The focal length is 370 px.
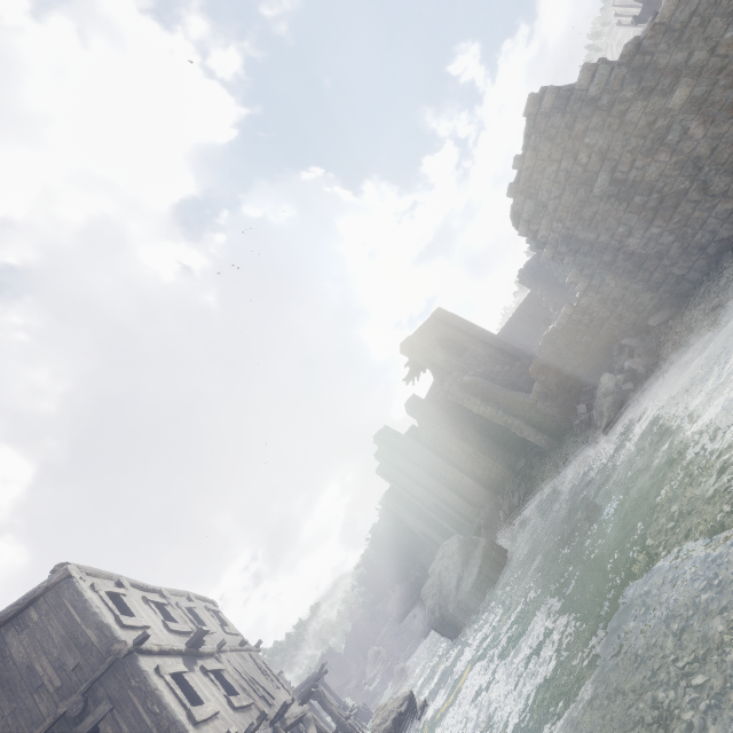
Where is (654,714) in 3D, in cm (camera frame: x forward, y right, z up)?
(507, 399, -481)

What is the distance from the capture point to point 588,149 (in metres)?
11.8

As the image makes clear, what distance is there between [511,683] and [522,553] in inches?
346

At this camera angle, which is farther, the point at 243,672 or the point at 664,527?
the point at 243,672

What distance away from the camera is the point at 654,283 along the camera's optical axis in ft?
42.2

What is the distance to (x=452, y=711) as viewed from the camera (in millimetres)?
14430

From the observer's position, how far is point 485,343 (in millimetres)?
31984

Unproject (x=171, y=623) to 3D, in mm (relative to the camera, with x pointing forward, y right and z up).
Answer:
(10648, -5674, -7471)

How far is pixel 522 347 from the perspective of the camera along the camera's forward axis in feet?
102

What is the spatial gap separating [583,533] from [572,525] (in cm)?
184

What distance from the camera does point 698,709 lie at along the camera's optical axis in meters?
4.55

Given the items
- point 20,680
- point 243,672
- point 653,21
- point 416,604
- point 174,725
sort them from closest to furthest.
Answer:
point 174,725, point 20,680, point 653,21, point 243,672, point 416,604

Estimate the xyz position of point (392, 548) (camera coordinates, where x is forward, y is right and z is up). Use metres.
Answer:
(62.16, 4.37, -30.79)

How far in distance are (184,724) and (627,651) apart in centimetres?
836

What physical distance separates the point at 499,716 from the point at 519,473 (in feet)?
52.7

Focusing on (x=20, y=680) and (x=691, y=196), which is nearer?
(x=20, y=680)

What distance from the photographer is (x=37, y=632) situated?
26.4 ft

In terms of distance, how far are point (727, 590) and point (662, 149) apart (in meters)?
11.5

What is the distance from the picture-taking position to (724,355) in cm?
897

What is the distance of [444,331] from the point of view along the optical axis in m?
33.2

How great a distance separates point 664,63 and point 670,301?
7.15 m

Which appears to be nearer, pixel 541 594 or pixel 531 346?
pixel 541 594

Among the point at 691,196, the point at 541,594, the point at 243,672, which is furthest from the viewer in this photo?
the point at 541,594
